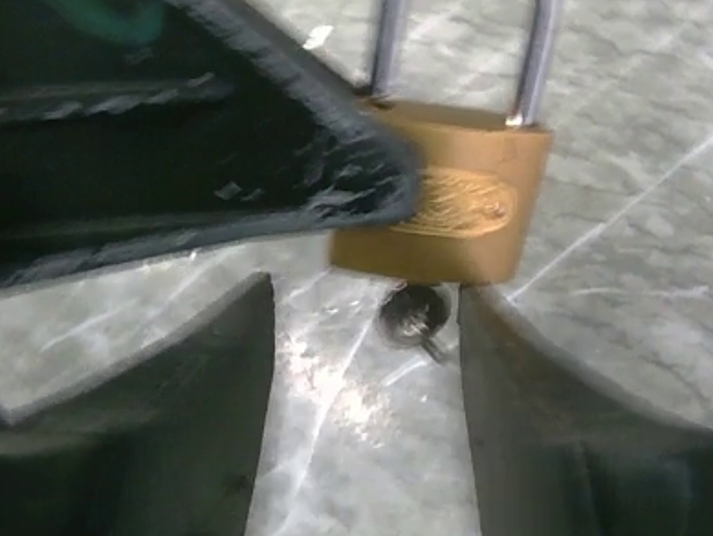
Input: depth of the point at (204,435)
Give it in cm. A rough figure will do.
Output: The point at (204,435) sits about 9 cm away.
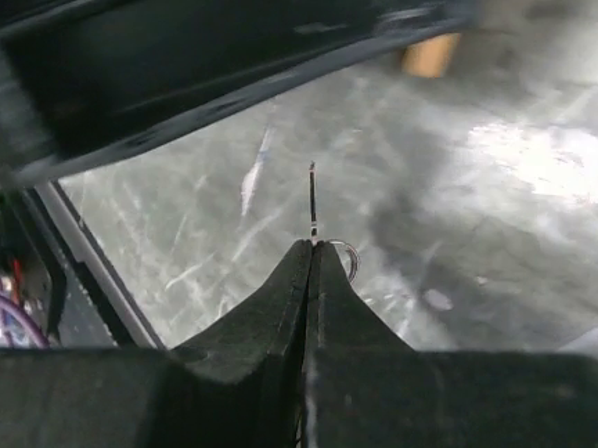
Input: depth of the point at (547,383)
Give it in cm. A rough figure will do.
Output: The point at (547,383) sits about 3 cm away.
